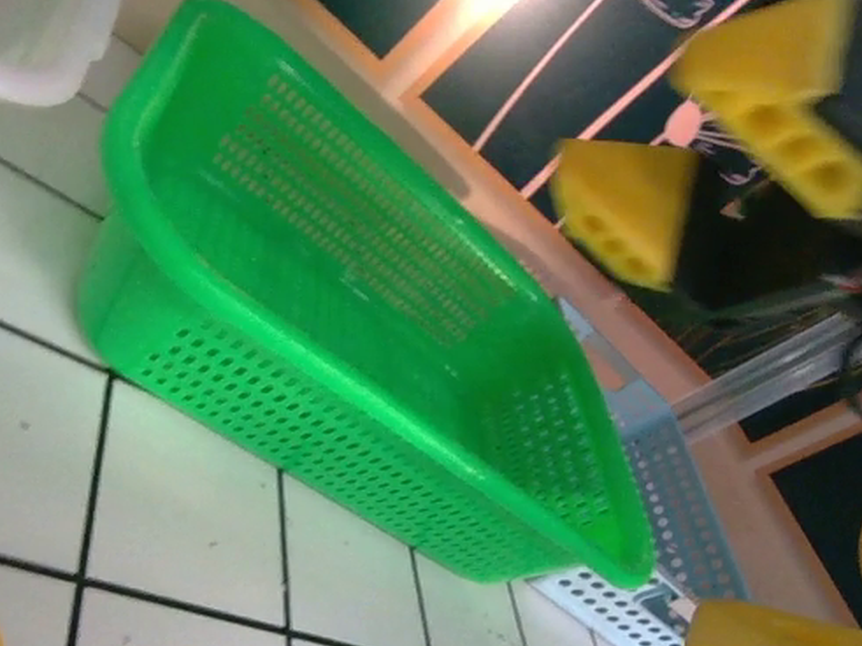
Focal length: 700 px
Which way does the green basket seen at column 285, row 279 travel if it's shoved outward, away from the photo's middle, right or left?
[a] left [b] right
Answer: a
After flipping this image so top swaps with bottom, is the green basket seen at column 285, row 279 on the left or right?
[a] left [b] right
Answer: a
